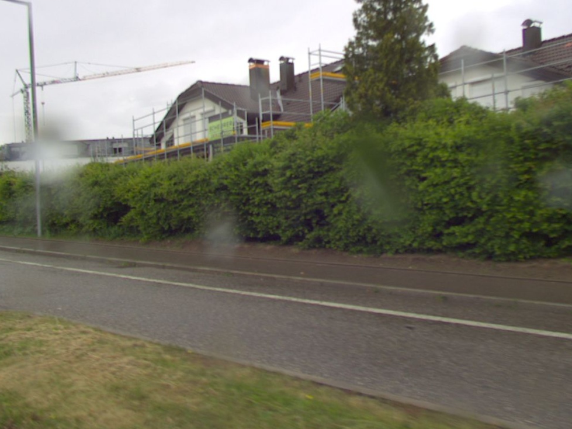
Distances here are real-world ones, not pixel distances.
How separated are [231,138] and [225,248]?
912cm

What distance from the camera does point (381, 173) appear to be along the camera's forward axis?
1168 centimetres

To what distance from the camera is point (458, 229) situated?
11.3 metres

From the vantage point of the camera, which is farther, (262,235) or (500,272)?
(262,235)

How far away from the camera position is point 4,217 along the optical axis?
23.1m

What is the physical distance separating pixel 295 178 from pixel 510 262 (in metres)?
4.95

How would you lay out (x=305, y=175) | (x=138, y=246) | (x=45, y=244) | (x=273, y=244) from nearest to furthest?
(x=305, y=175)
(x=273, y=244)
(x=138, y=246)
(x=45, y=244)

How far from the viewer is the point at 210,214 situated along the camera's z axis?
1483 cm

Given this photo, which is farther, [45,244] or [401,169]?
[45,244]

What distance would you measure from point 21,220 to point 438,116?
1661 centimetres

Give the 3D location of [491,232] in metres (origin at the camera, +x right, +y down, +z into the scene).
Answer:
(3.64, 0.31, 10.38)

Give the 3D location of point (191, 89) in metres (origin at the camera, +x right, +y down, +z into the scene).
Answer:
(-4.86, -6.23, 29.68)

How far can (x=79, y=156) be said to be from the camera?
181ft

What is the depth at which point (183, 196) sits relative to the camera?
15644mm

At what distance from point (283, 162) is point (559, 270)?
6.21m

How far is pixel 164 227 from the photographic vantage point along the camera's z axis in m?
16.2

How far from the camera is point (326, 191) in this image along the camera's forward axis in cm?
1249

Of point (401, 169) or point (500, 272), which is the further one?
point (401, 169)

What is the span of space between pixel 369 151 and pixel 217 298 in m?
5.58

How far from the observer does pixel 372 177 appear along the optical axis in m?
11.9

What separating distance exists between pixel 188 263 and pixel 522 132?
7.67 meters

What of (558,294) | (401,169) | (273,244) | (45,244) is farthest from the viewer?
(45,244)

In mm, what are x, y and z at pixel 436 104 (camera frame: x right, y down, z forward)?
(3243, -2304, 12534)
